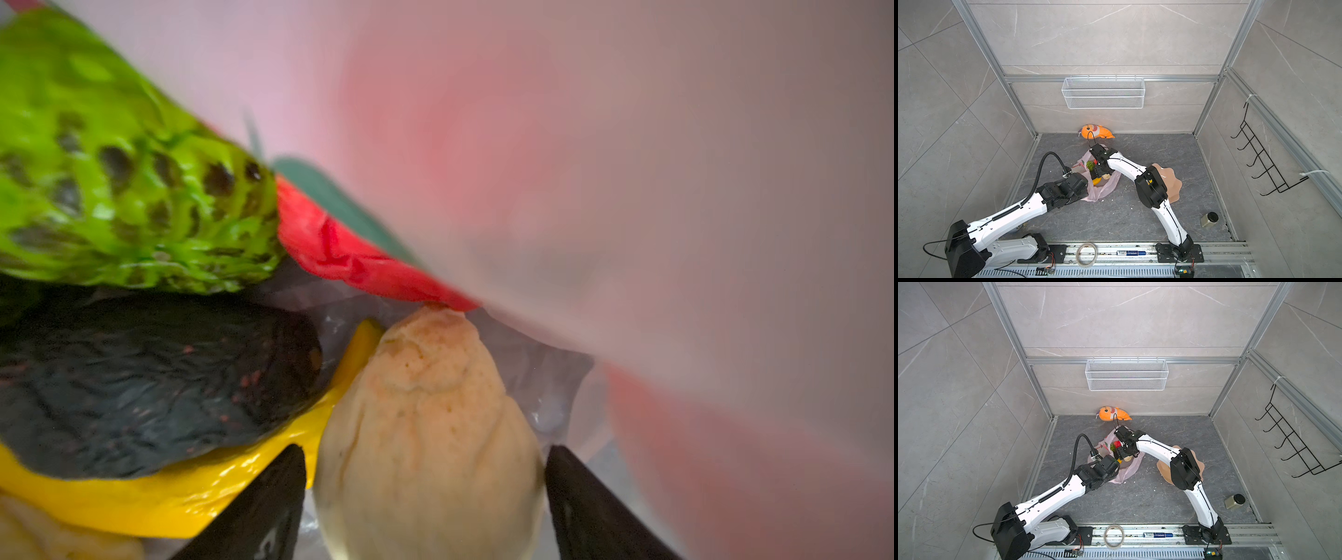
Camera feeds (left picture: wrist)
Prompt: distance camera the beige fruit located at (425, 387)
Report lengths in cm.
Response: 8.3 cm.

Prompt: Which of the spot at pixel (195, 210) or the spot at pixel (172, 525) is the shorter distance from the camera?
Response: The spot at pixel (195, 210).

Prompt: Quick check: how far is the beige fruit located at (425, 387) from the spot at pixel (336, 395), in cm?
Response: 4.6 cm.

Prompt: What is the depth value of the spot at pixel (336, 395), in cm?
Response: 11.3 cm.

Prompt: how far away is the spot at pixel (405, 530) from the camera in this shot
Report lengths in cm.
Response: 7.2 cm.

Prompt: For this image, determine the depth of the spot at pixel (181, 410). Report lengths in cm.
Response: 8.6 cm.

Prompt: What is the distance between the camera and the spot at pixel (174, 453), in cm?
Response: 8.8 cm.

